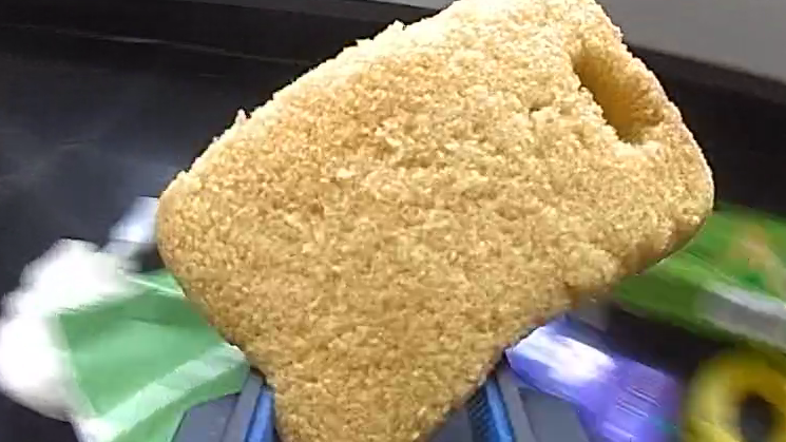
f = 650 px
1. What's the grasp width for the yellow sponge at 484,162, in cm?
The yellow sponge at 484,162 measures 5.6 cm across.
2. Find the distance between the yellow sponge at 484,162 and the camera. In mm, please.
Looking through the camera, the yellow sponge at 484,162 is about 104 mm away.
